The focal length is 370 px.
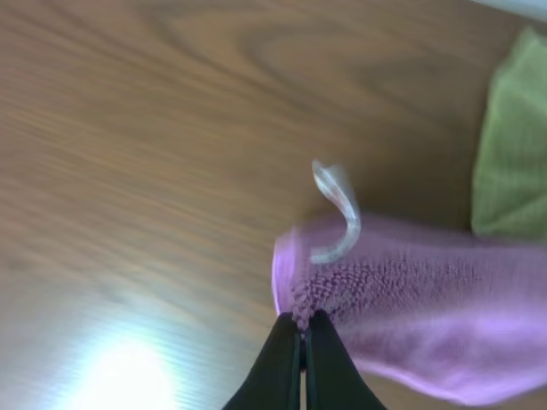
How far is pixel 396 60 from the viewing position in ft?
1.070

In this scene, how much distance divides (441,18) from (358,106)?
0.380 feet

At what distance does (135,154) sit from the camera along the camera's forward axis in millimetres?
329

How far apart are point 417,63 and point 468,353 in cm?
25.3

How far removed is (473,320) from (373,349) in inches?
3.24

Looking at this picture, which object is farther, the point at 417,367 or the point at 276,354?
the point at 417,367

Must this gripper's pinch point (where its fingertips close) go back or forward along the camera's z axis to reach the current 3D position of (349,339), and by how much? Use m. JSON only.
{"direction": "forward", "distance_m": 0.191}

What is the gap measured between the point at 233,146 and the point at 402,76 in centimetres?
16.4

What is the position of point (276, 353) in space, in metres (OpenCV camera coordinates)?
(0.001, 0.028, 0.070)

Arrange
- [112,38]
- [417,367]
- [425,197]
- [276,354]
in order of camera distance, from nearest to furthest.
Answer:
[276,354], [417,367], [425,197], [112,38]

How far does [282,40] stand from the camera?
334mm

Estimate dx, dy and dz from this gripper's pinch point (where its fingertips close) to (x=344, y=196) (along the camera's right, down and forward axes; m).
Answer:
(0.055, -0.042, 0.220)

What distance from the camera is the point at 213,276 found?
0.314 m

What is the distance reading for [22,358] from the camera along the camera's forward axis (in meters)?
0.316

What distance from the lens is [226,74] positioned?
33.3cm

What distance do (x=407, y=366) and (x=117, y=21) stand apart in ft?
1.284

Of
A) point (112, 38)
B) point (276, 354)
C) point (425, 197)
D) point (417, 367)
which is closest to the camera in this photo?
point (276, 354)

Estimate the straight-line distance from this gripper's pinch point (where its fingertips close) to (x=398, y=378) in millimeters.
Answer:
248

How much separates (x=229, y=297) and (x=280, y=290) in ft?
0.141

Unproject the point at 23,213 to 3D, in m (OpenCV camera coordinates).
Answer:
(-0.213, 0.007, 0.329)

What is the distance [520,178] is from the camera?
304 millimetres

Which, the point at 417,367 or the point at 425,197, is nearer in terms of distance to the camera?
the point at 417,367

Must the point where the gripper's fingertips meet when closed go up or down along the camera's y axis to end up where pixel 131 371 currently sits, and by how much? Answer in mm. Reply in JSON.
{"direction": "down", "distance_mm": 102}

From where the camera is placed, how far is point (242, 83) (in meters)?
0.331

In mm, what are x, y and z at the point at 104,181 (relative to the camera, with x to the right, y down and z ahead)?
(-145, -20, 328)

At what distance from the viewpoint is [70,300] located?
1.045 ft

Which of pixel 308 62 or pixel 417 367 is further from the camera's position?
pixel 308 62
